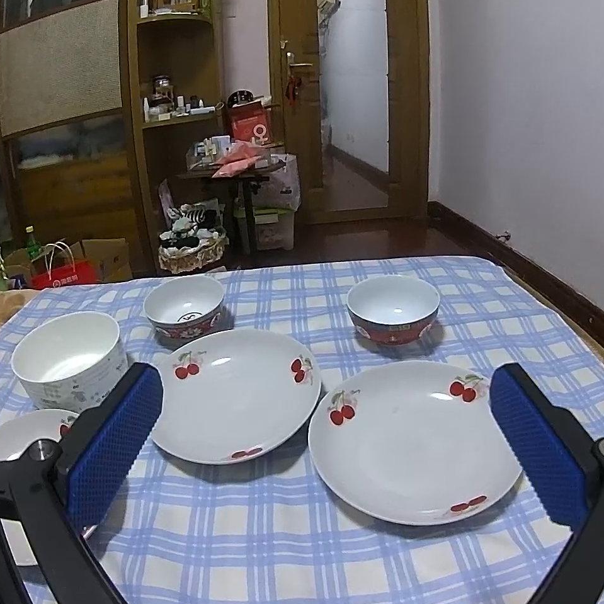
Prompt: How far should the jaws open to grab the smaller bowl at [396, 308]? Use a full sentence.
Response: The smaller bowl at [396, 308] is roughly 10.7 cm across.

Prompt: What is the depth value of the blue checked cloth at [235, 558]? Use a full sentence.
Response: The depth of the blue checked cloth at [235, 558] is 21.3 cm.

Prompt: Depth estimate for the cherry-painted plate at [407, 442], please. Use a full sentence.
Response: From the lens, the cherry-painted plate at [407, 442] is about 31.3 cm away.

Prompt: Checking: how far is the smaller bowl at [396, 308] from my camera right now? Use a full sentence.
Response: The estimated depth of the smaller bowl at [396, 308] from the camera is 47.8 cm.

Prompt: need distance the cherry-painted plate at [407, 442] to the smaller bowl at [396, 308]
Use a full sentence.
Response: The straight-line distance between the cherry-painted plate at [407, 442] and the smaller bowl at [396, 308] is 19.3 cm.

